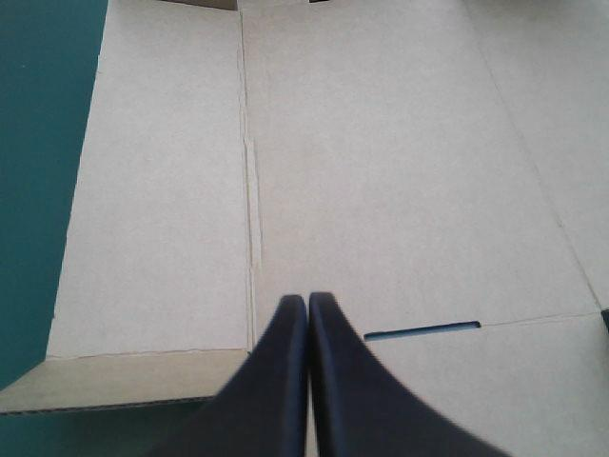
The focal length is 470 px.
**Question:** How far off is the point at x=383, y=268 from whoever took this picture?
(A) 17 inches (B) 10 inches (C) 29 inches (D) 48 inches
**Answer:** B

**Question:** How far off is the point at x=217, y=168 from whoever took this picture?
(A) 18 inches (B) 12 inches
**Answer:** B

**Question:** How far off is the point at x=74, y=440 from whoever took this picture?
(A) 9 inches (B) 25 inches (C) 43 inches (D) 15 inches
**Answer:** A

